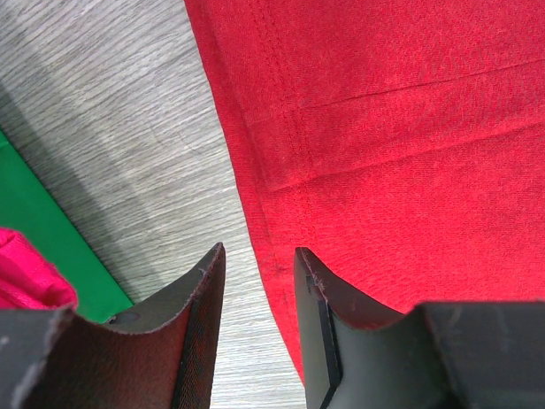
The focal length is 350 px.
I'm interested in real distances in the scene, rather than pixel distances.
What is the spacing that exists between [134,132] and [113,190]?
4.2cm

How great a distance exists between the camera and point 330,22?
13.8cm

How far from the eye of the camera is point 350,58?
0.14m

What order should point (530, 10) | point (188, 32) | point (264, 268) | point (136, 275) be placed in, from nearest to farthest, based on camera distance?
point (530, 10), point (188, 32), point (264, 268), point (136, 275)

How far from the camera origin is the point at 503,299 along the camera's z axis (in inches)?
6.82

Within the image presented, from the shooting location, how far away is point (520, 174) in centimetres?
14.7

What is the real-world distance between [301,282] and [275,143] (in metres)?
0.07

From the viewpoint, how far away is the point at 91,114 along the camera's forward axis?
0.18 metres

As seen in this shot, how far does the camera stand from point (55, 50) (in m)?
0.17

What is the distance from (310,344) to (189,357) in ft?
0.12

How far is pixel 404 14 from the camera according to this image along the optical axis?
0.429ft

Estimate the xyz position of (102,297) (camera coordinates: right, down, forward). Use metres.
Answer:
(-0.108, 0.059, 0.218)

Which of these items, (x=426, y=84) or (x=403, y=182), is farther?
(x=403, y=182)

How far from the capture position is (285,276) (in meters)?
0.20

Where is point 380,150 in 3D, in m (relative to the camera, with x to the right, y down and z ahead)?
(0.048, -0.024, 0.155)

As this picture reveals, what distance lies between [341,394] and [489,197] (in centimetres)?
12.6

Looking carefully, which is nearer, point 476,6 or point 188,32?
point 476,6

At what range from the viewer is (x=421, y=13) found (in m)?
0.13

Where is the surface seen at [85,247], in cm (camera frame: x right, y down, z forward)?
(-12.0, 2.7, 22.0)

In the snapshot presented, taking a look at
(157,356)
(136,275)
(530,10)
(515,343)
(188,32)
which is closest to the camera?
(515,343)

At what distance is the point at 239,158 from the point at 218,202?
30 millimetres

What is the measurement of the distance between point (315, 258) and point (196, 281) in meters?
0.05

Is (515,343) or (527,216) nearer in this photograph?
(515,343)
